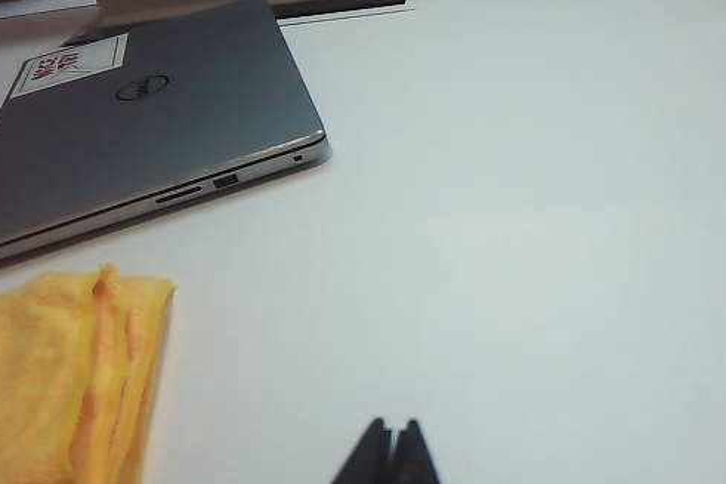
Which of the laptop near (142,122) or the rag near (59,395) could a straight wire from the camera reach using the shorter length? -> The rag
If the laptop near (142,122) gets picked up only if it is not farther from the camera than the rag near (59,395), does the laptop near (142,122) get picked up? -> No
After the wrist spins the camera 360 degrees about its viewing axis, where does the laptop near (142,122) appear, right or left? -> Left
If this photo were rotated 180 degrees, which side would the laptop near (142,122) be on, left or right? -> Right
